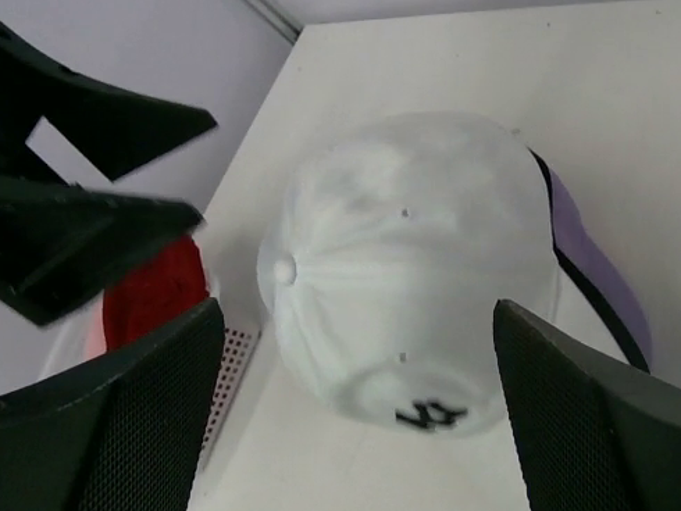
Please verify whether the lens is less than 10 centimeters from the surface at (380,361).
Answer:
nope
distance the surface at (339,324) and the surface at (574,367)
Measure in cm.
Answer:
18
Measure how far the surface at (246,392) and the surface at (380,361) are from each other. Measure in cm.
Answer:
42
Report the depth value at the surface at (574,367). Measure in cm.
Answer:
9
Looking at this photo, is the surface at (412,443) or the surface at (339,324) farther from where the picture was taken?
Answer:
surface at (412,443)
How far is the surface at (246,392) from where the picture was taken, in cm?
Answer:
65
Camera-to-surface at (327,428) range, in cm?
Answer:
55
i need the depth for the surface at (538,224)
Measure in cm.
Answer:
29
